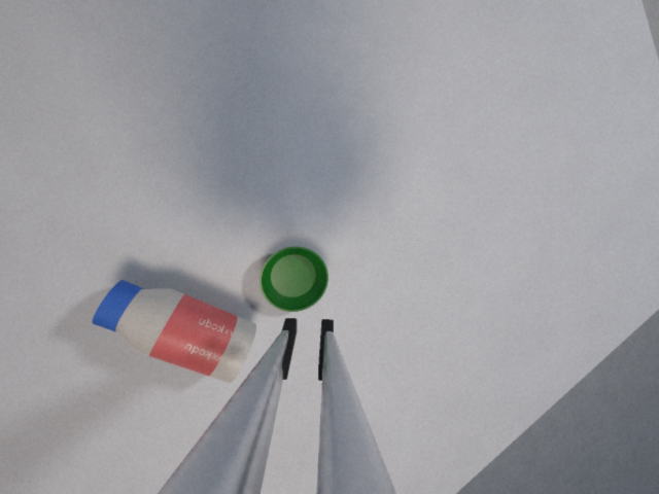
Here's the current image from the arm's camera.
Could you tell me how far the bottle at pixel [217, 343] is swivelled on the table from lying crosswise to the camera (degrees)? 31
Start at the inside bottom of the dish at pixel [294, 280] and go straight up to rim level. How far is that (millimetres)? 9
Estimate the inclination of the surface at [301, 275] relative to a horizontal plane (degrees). 0
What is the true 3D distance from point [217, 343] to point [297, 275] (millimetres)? 74
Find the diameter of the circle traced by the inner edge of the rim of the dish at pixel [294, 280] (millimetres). 49
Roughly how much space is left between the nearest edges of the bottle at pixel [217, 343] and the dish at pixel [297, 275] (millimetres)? 18
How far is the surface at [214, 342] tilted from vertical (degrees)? 61
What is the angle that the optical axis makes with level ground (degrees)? 72
